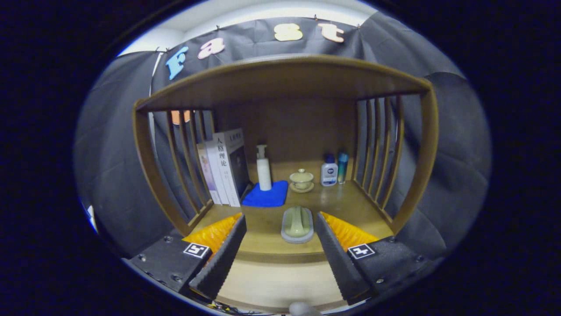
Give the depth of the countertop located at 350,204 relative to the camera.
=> In this image, the depth of the countertop located at 350,204 is roughly 15.0 inches.
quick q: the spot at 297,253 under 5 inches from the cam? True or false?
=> false
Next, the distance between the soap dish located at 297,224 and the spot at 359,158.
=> The soap dish located at 297,224 and the spot at 359,158 sit about 14.3 inches from each other.
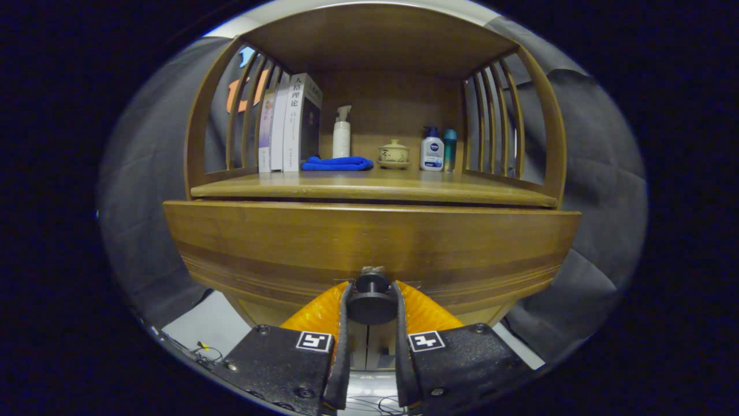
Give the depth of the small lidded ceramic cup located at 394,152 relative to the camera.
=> In this image, the depth of the small lidded ceramic cup located at 394,152 is roughly 16.2 inches.
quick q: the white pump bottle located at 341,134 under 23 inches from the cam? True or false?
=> true
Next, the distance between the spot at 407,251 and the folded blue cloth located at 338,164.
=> The spot at 407,251 and the folded blue cloth located at 338,164 sit about 11.1 inches from each other.
